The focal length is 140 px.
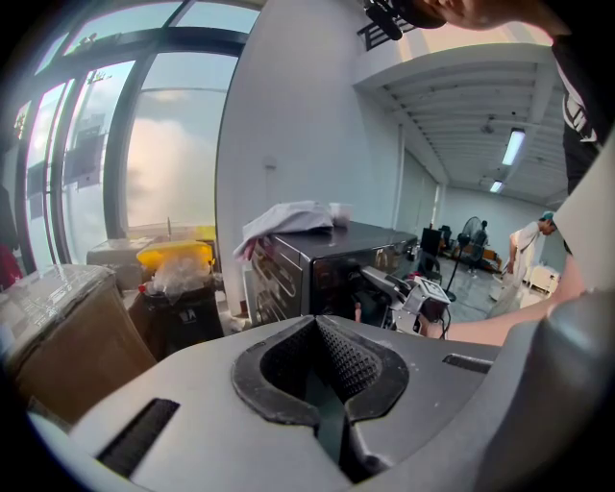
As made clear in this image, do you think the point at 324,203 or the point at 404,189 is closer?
the point at 324,203

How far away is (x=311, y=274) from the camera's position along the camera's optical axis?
0.249 meters

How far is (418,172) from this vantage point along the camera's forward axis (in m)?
2.758

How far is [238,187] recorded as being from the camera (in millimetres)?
901

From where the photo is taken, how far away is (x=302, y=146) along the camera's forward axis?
105.6 cm

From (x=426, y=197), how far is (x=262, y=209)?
4381mm

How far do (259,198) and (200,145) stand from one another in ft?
2.405

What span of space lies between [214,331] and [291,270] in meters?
0.801

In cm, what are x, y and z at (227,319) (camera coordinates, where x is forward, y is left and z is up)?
(103.3, 70.1, -63.1)

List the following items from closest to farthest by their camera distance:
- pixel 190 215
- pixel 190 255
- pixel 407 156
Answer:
pixel 190 255
pixel 190 215
pixel 407 156

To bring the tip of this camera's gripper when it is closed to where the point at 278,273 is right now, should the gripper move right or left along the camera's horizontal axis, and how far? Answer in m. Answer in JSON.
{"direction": "left", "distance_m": 0.094}

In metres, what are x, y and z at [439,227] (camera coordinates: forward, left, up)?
(4.120, -4.505, 0.590)

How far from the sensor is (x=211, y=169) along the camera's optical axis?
1.004m

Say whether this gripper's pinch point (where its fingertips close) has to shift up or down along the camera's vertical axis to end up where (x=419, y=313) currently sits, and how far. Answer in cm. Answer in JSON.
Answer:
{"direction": "down", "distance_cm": 6.3}

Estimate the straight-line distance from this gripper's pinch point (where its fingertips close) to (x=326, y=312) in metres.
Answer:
0.195

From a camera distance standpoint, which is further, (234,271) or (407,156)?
(407,156)

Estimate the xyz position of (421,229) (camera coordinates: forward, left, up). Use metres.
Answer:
(3.605, -3.172, 0.429)

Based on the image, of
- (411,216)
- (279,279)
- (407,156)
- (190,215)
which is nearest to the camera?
(279,279)

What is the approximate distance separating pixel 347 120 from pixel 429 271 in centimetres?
240.8

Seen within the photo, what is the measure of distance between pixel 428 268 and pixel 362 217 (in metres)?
1.830

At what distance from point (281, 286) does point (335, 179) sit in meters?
1.252

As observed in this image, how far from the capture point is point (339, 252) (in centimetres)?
28.5

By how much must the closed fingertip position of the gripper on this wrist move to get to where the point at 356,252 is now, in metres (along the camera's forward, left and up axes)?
(0.190, -0.086, 0.036)

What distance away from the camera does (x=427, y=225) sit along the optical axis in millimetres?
3891

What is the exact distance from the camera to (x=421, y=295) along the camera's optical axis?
207 mm

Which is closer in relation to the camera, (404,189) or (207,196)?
(207,196)

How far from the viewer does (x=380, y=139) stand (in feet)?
5.053
